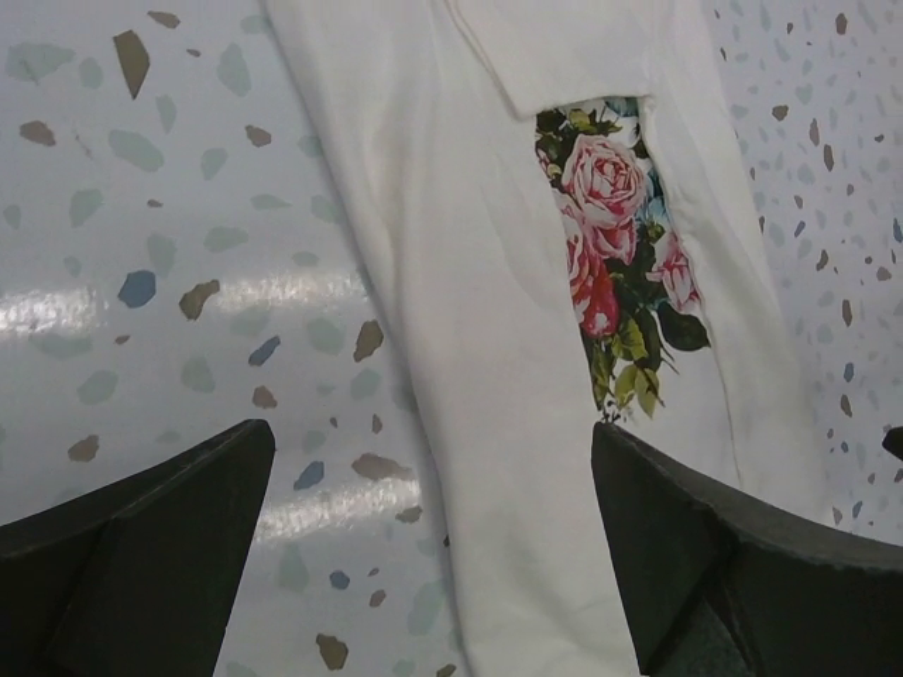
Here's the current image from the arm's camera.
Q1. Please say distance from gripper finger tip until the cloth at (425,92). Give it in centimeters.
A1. approx 19.2 centimeters

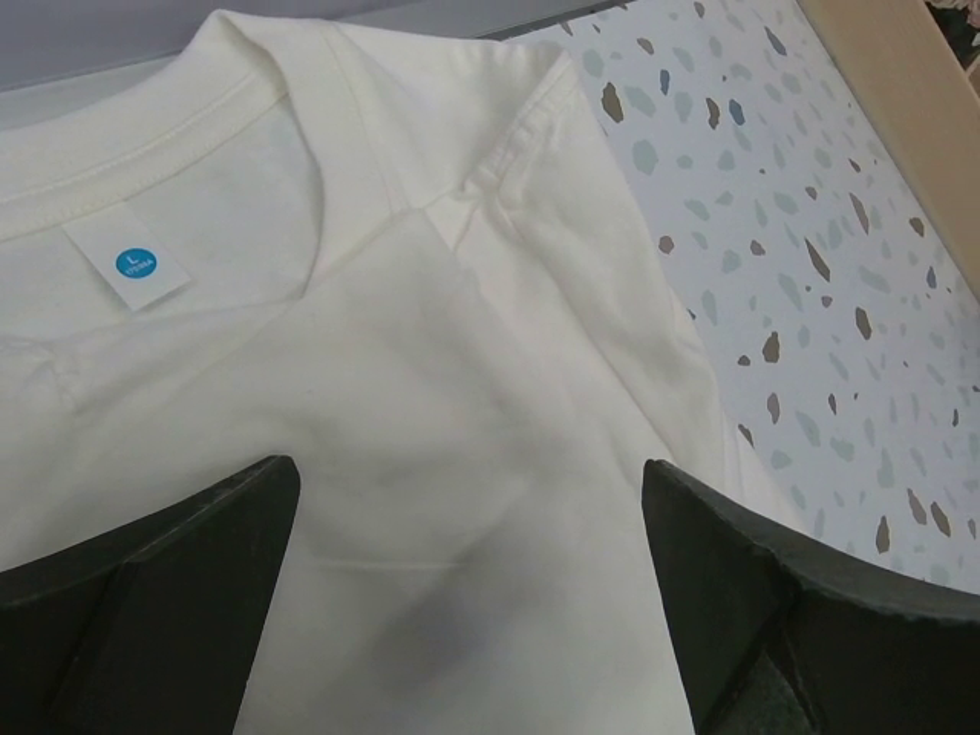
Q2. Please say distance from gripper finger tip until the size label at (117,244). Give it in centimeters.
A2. approx 10.5 centimeters

